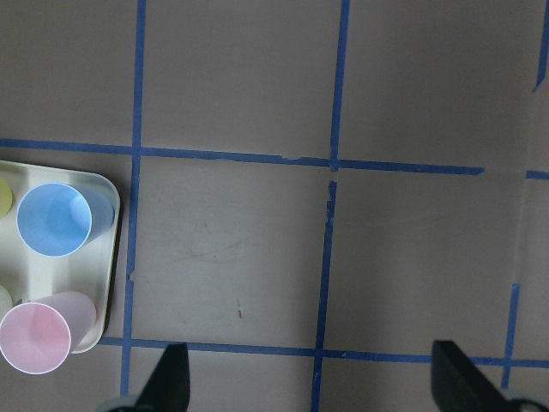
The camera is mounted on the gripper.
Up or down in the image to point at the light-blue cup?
up
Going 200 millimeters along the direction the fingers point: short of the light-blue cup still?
Yes.
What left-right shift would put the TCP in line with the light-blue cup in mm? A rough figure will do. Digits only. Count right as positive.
-266
